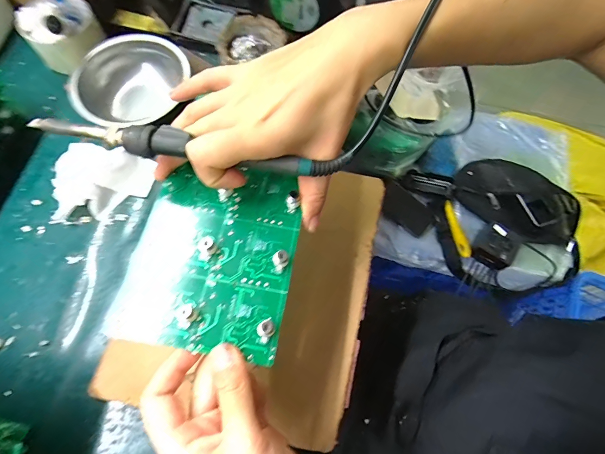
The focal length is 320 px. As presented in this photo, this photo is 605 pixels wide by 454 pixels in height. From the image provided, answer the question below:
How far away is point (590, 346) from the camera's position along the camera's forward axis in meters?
0.217

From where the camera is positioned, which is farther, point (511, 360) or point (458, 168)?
point (458, 168)

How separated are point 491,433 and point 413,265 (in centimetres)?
47.5

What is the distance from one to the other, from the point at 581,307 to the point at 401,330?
2.557 feet

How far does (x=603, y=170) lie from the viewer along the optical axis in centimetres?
102.6

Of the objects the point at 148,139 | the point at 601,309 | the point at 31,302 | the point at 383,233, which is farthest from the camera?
the point at 601,309

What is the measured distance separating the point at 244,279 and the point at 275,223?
45 mm

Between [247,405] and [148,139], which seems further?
[148,139]

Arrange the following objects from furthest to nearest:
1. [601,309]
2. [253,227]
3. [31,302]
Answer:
[601,309]
[31,302]
[253,227]

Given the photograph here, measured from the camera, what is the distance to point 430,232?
0.735 metres

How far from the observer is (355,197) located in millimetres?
341

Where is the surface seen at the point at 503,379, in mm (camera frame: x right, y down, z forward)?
(171, 129, 274)

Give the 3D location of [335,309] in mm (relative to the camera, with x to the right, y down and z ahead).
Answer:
(32, 80, 314)

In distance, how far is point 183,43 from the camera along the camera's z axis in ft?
1.437

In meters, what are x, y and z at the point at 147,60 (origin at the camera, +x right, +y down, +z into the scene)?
(-0.185, -0.199, 0.385)

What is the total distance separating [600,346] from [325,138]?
22.4cm

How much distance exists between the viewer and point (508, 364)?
0.272m

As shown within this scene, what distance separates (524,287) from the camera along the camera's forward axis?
77.1 cm

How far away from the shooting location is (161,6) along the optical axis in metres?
0.406

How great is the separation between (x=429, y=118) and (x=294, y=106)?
27.72 inches

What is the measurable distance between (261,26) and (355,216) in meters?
0.290

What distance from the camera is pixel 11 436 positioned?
0.262m

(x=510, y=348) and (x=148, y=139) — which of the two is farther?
(x=510, y=348)
